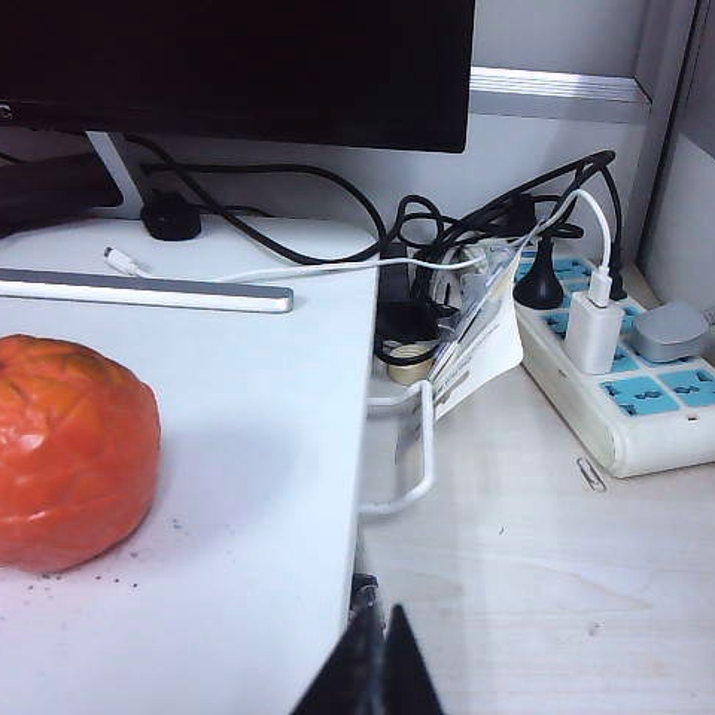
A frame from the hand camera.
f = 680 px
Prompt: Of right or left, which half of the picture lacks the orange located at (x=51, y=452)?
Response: right

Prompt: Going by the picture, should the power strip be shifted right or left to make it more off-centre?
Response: right

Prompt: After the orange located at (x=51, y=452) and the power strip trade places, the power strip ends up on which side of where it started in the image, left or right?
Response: left

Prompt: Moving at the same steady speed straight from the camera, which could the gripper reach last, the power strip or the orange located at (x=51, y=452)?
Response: the power strip

